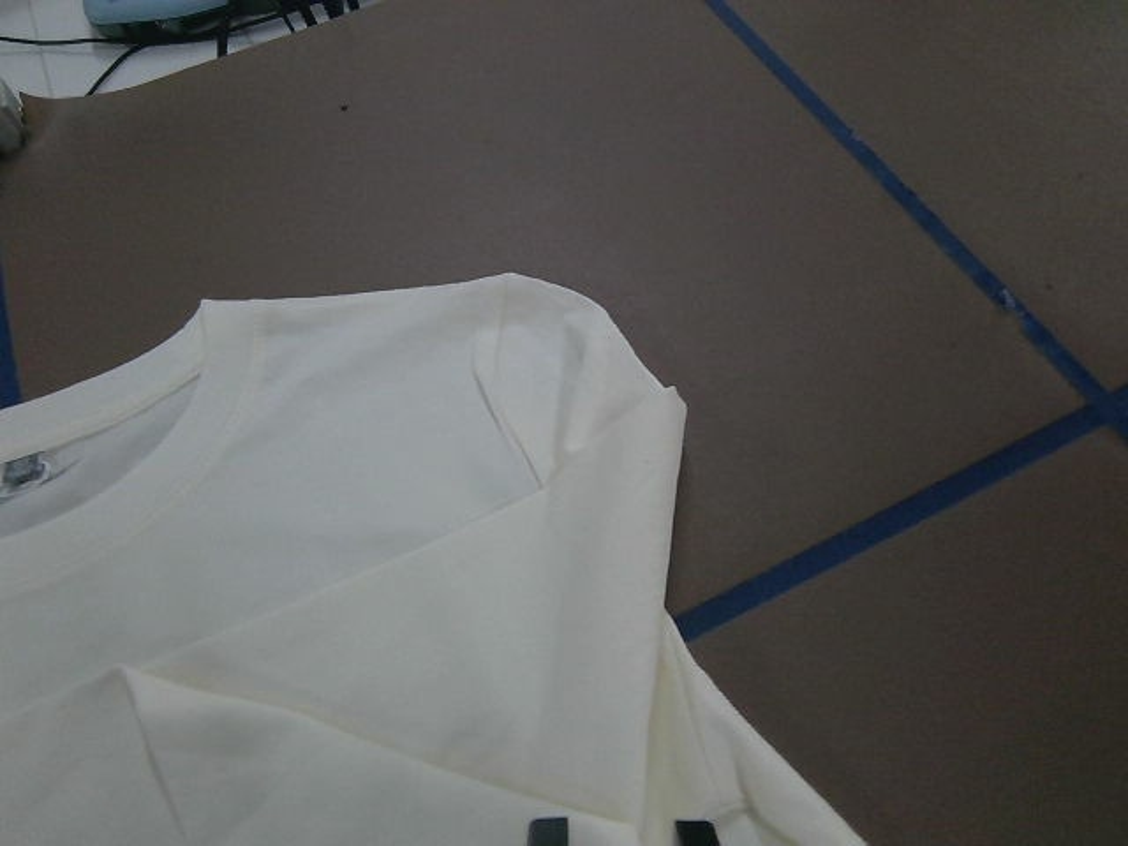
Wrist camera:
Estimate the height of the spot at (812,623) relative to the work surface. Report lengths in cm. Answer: Roughly 0.0cm.
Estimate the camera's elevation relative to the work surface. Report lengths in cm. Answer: Roughly 28.4cm.
